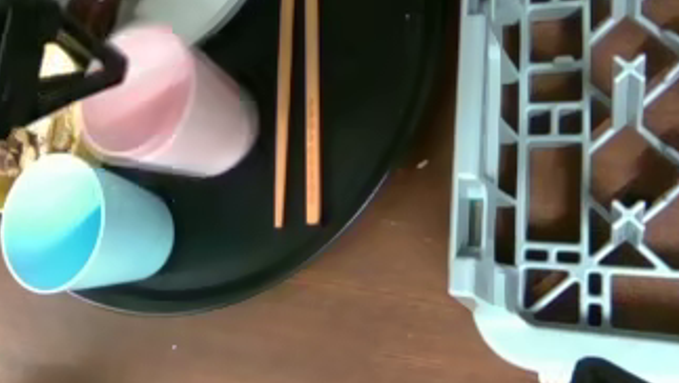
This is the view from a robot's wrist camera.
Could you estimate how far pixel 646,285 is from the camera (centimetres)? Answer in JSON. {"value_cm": 32.9}
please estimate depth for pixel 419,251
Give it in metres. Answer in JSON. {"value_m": 0.376}
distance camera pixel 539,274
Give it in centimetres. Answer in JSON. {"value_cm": 34.2}
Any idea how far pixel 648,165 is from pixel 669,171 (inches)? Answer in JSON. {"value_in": 0.3}
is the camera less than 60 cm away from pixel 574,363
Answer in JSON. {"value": true}
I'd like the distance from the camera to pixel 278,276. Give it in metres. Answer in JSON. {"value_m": 0.381}
